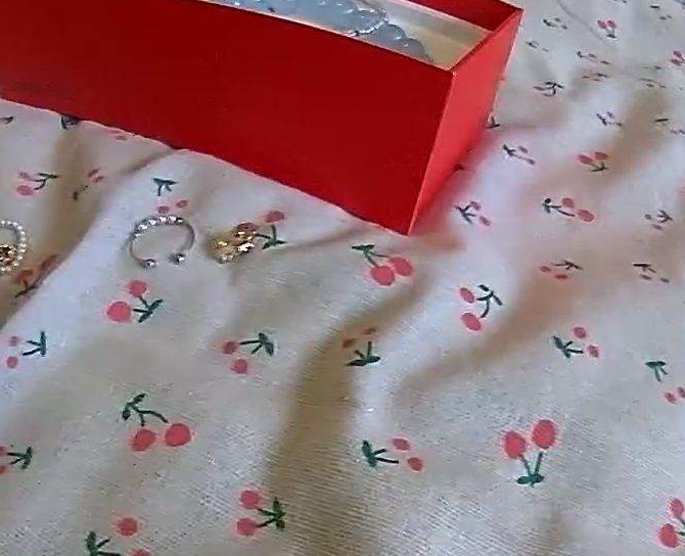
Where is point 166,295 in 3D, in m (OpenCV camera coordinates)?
(-0.046, 0.004, 0.162)

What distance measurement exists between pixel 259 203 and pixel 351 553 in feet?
0.35

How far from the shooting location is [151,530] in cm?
11.6

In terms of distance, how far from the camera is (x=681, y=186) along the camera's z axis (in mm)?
232

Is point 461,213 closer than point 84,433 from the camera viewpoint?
No

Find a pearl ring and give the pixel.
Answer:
(1,243)

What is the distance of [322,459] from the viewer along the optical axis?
0.13 metres

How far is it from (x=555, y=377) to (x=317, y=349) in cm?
6.1

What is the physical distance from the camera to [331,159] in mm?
187

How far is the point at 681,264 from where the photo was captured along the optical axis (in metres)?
0.20

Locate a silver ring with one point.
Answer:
(158, 237)

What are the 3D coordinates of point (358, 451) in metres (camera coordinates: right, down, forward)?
(0.004, 0.037, 0.134)

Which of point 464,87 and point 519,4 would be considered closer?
point 464,87

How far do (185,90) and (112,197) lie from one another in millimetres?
42

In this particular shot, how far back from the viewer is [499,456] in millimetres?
137

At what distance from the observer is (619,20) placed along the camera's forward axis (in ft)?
1.10

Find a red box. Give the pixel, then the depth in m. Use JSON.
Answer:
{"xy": [276, 108], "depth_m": 0.184}

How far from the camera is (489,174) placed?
22.1 cm

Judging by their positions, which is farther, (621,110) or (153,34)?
(621,110)

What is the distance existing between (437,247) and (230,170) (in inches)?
2.69
